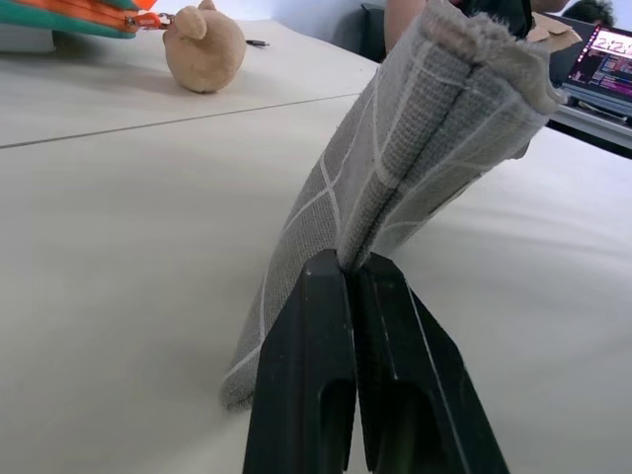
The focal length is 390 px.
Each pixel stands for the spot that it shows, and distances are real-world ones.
line length the point at column 434, row 204 to the point at column 167, row 87: 340 mm
more remote of the point at column 167, row 87 and the point at column 358, row 202: the point at column 167, row 87
depth reading for the point at column 200, row 133: 285 mm
depth of the point at column 434, row 204: 77 mm
